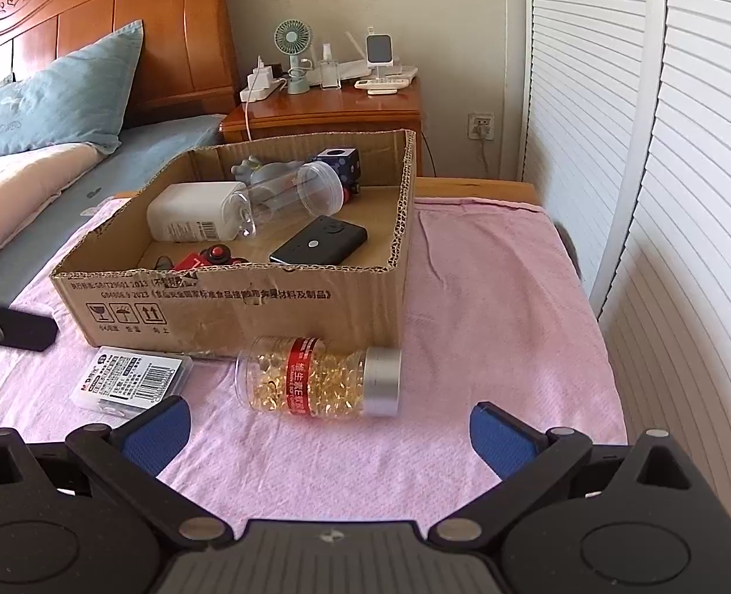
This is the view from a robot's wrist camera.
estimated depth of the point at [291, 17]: 109 cm
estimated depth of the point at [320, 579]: 4 cm
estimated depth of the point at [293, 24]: 98 cm
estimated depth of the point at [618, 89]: 58 cm
